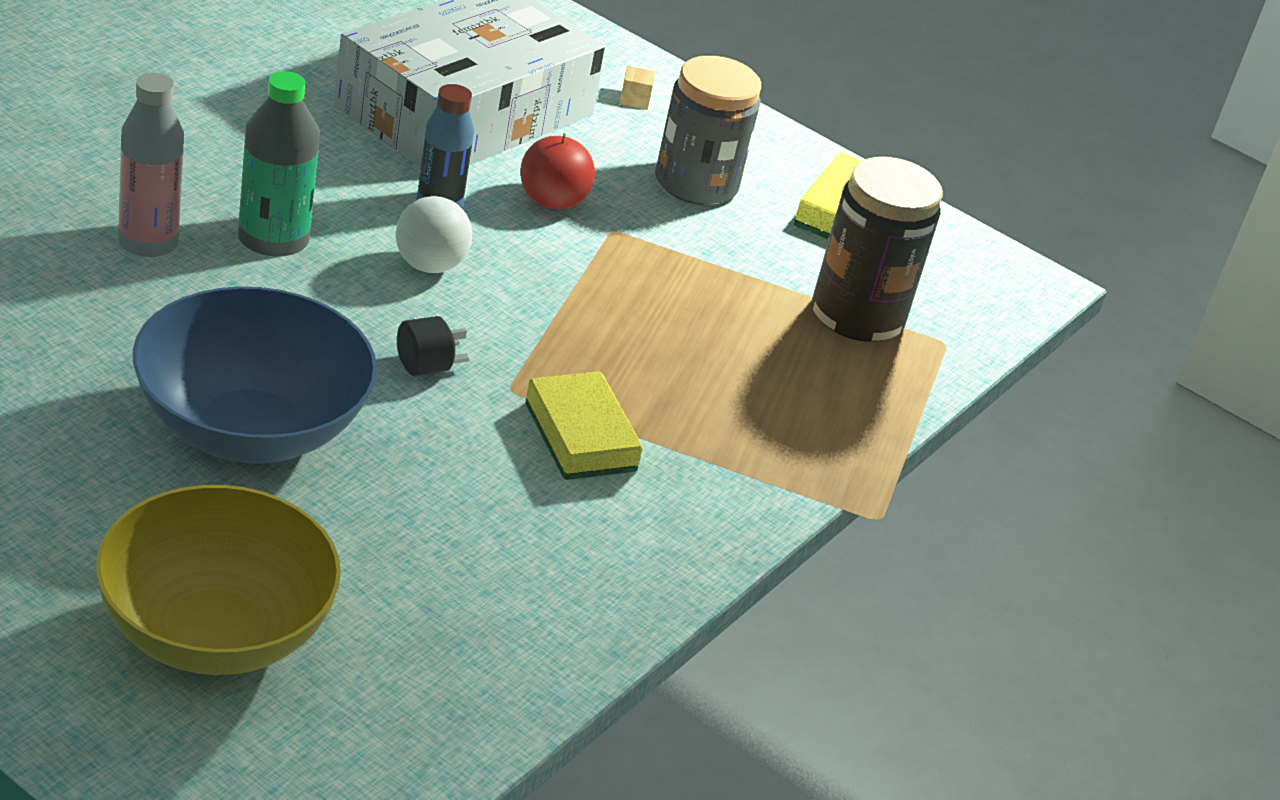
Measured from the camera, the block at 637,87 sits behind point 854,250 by 29 cm.
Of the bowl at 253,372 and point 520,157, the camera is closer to the bowl at 253,372.
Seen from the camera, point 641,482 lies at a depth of 173 cm.
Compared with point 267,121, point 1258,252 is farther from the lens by 113 cm.
